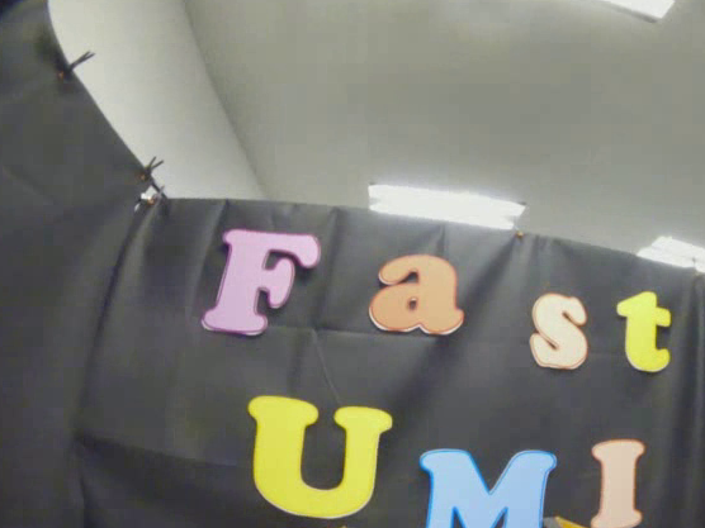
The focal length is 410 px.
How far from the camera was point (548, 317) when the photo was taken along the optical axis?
41.47 inches

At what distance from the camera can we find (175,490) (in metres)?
0.818

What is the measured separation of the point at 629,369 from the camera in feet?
3.204

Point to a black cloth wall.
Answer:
[18,389]

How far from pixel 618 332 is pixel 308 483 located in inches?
40.59

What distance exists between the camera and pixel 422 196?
218.8 centimetres

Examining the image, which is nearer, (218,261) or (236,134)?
(218,261)

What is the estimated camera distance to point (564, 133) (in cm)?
219.9

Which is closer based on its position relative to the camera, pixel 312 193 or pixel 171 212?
pixel 171 212

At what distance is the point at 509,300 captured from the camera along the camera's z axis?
1.103 metres

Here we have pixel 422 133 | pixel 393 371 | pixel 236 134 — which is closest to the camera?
pixel 393 371

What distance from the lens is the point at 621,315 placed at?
41.44 inches

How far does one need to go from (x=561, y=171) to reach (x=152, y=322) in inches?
102.26

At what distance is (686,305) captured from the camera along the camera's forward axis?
3.439 feet

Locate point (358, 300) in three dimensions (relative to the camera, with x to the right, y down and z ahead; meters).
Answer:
(0.016, 0.117, 1.151)

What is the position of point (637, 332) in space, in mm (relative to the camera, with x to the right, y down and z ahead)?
(876, 209, 1017)

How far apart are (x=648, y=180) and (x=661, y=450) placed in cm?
212.4

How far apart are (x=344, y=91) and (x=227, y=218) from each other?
1640 millimetres
